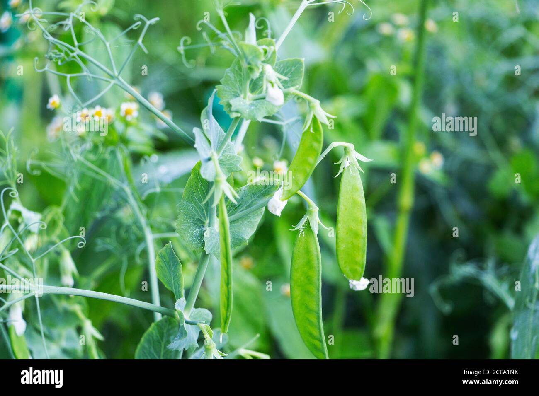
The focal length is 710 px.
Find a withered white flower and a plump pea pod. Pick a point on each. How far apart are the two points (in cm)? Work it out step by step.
Withered white flower: at (17, 318), depth ≈ 37.5 cm
Plump pea pod: at (225, 266), depth ≈ 31.3 cm
Offset across the image ≈ 11.8 cm
Depth offset = 37.5 − 31.3 = 6.2 cm
Total distance = √(offset across the image² + depth offset²) = √(11.8² + 6.2²) = 13.3 cm
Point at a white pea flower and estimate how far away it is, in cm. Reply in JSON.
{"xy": [66, 269], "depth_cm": 40.9}
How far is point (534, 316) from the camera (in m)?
0.420
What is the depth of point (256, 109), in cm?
32.9
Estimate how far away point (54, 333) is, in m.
0.442
